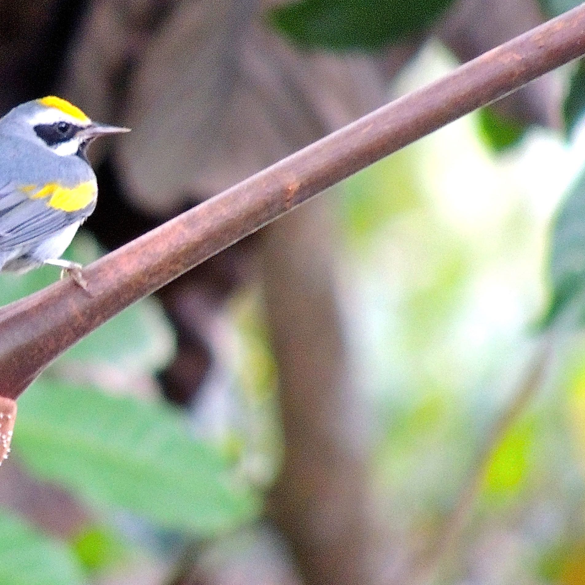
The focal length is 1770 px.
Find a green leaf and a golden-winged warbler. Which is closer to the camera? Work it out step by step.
Green leaf: at (129, 458), depth ≈ 84.1 cm
Golden-winged warbler: at (24, 196), depth ≈ 75.9 cm
Comparison: 75.9 < 84.1
Answer: golden-winged warbler
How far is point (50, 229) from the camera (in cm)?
74.6
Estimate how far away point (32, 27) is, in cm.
107.6
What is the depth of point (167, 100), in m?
1.032
